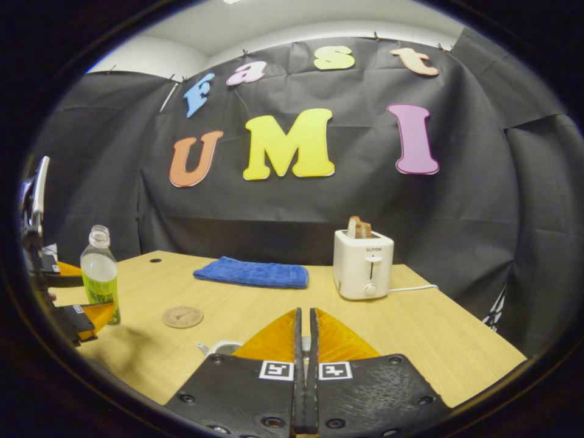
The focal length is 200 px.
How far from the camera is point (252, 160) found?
2.344ft

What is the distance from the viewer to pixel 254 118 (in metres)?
0.704

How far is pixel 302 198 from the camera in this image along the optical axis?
2.175 feet

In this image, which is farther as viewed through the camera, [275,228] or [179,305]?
[275,228]

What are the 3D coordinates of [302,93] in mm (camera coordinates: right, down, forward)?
(28, -592, 643)

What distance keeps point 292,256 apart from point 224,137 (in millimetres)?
640

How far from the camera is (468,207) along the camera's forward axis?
455 mm

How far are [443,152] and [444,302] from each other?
54.0 centimetres

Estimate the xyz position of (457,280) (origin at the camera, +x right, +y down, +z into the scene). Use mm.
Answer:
(596, 252, 478)

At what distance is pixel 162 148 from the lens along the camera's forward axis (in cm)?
84.2

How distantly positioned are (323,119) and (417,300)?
2.362 feet

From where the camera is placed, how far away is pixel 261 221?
0.701 metres

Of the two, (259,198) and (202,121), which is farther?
(202,121)

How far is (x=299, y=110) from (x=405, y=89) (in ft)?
1.463

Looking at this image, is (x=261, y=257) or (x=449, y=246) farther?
(x=261, y=257)

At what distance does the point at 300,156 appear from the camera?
657 mm

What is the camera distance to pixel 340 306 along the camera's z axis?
386 millimetres

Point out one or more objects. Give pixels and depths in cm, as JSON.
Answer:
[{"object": "folded blue cloth", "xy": [251, 274], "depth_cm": 55.0}, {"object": "white toaster", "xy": [362, 267], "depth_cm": 39.6}, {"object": "wooden table", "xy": [435, 340], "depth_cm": 19.3}]
